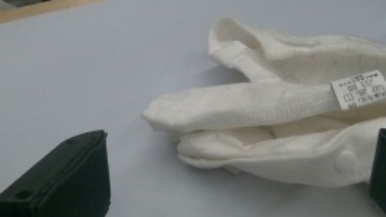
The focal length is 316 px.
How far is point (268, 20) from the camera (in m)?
0.35
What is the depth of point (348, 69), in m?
0.18
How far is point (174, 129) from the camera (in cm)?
17.0
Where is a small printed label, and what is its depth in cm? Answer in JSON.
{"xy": [357, 89], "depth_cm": 11.9}
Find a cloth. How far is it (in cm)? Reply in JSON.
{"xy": [303, 141], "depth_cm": 12.8}
